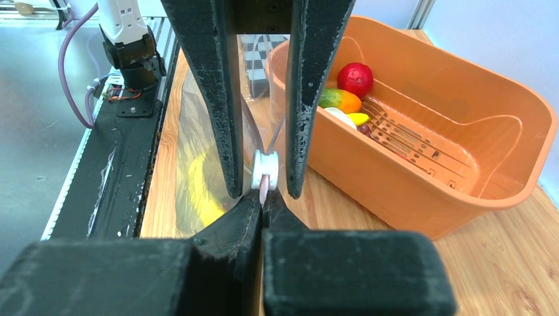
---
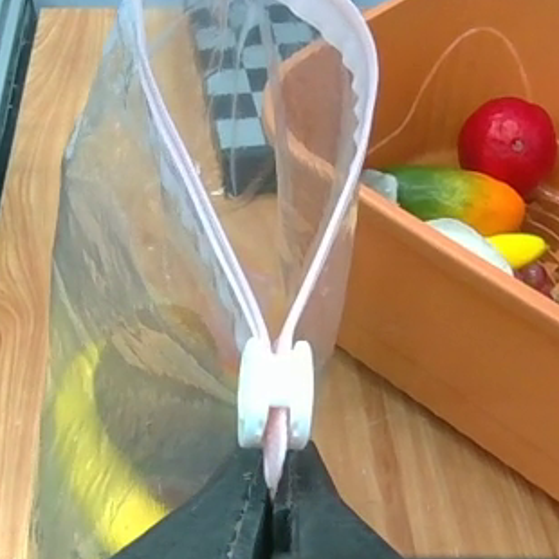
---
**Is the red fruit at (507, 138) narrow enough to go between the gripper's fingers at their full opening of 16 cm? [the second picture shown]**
Yes.

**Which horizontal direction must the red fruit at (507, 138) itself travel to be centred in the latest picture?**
Left.

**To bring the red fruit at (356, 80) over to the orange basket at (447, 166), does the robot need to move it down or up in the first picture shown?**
Down.

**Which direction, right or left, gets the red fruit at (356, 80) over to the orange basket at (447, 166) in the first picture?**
Right.

